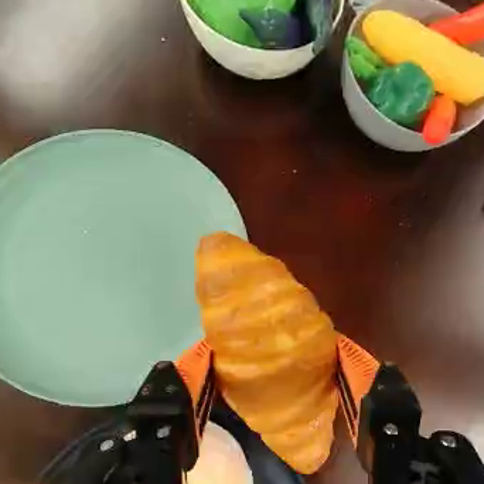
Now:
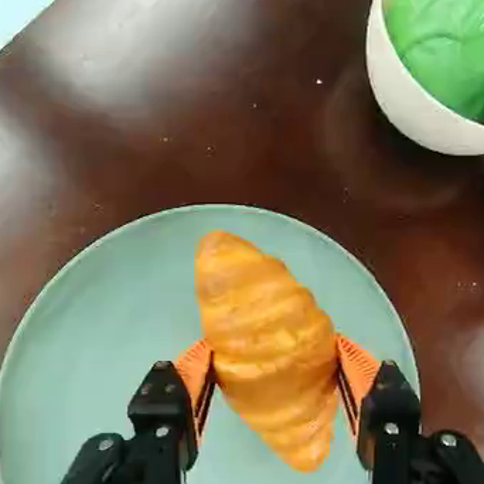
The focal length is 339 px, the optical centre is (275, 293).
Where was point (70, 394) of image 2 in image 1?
[1, 265]
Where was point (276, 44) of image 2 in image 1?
[128, 17]
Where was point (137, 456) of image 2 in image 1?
on the gripper
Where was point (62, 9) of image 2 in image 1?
out of view
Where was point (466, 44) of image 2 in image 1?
out of view
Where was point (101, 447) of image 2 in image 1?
on the gripper
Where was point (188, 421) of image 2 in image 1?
on the gripper
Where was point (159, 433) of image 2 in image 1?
on the gripper
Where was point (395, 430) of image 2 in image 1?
on the gripper
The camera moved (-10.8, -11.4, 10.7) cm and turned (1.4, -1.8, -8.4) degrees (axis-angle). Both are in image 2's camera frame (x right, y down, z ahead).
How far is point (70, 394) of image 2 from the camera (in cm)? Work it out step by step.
Same point in image 1: (1, 265)
Lens distortion: small
Without the rotation = (1, 265) rotated by (-1.4, 1.8, 8.4) degrees = (25, 236)
Disparity in y = 236 - 394 = -158 px
Pixels from centre = 236 - 293 = -57 px
Depth = (focal length * move down - pixels from centre * move ahead) / disparity = (339 * (-11.4) - (-57) * 10.7) / (-158) = (-3864.6 - (-609.9)) / (-158) = -3254.7 / (-158) = 20.6 cm
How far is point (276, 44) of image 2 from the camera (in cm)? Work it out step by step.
Same point in image 1: (128, 17)
Lens distortion: small
Without the rotation = (128, 17) rotated by (-1.4, 1.8, 8.4) degrees = (183, 16)
Disparity in x = 183 - 276 = -93 px
Pixels from centre = 183 - 275 = -92 px
Depth = (focal length * move right - pixels from centre * move ahead) / disparity = (339 * (-10.8) - (-92) * 10.7) / (-93) = (-3661.2 - (-984.4)) / (-93) = -2676.8 / (-93) = 28.8 cm
